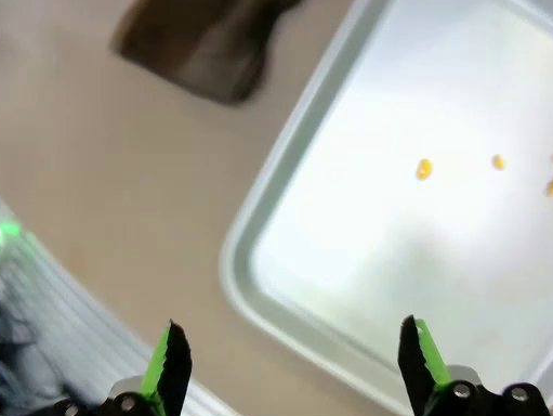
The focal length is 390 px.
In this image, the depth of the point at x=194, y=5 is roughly 32.0 centimeters.
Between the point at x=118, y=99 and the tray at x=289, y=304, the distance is 25.4 centimeters.
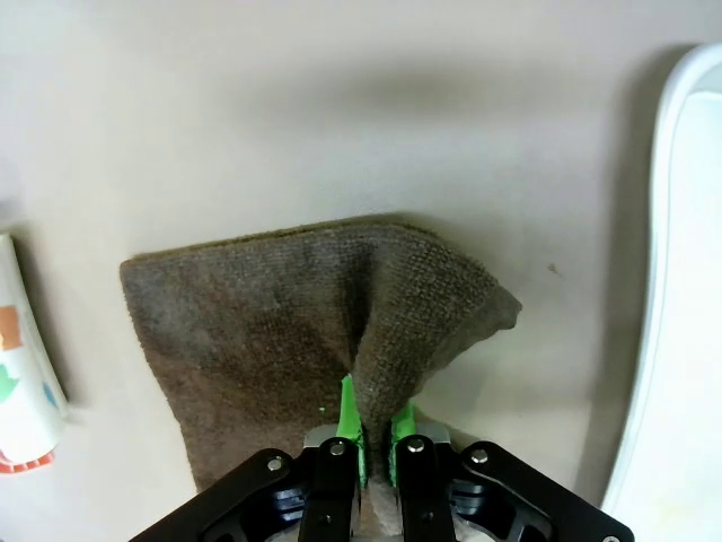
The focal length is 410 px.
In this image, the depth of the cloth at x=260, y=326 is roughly 15.0 centimeters.
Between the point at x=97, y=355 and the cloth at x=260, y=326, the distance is 10.1 centimeters.
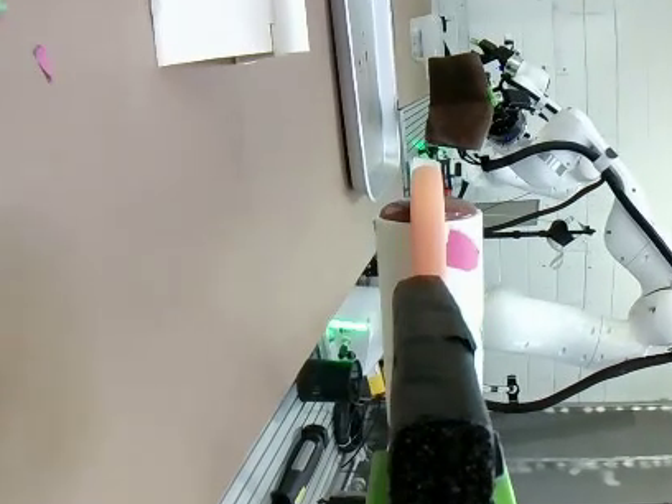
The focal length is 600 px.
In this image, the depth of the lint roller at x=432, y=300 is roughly 16.2 centimeters.
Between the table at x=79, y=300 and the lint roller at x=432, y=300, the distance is 23.2 centimeters.
